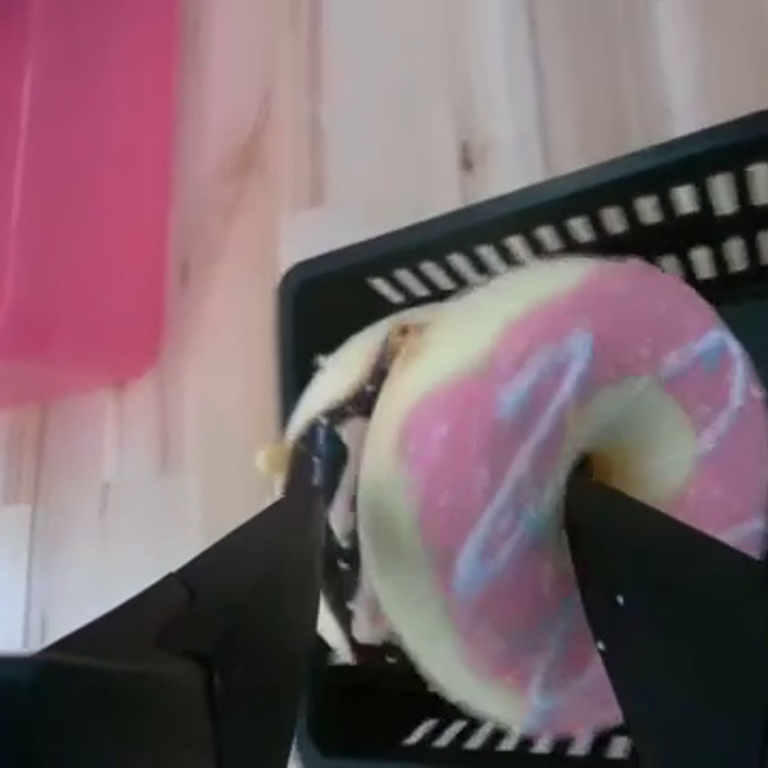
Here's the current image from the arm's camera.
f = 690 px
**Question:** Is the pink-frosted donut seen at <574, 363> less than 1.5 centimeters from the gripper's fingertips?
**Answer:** no

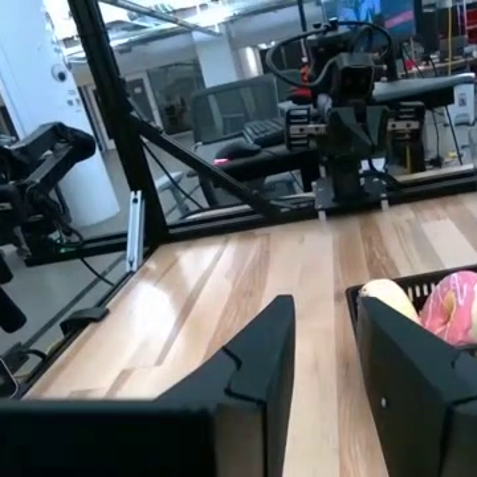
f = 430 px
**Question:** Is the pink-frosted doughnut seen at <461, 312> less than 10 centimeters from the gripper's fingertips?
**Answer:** no

